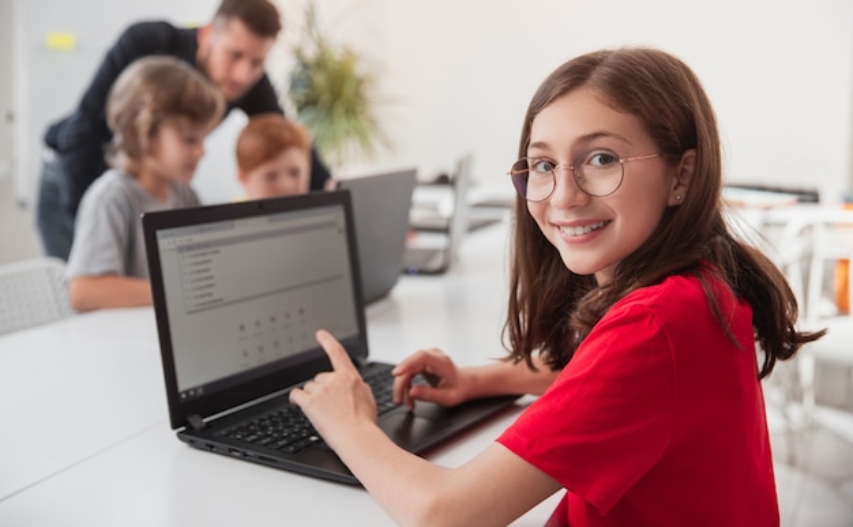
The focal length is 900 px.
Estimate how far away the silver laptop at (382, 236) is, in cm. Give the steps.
Edge pixels: (362, 177), (383, 297)
Real size ≈ 27.0 cm
Size in pixels = sqrt((383 - 362)^2 + (297 - 177)^2) = 122 px
Depth = focal length * real size / size in pixels = 900 * 27.0 / 122 = 199.2 cm
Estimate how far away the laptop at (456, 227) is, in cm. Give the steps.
Edge pixels: (467, 154), (422, 275)
Real size ≈ 35.6 cm
Size in pixels = sqrt((467 - 422)^2 + (275 - 154)^2) = 129 px
Depth = focal length * real size / size in pixels = 900 * 35.6 / 129 = 248.4 cm
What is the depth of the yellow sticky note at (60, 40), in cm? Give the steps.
Edge pixels: (45, 40), (76, 41)
Real size ≈ 14.4 cm
Size in pixels = sqrt((76 - 45)^2 + (41 - 40)^2) = 31 px
Depth = focal length * real size / size in pixels = 900 * 14.4 / 31 = 418.1 cm
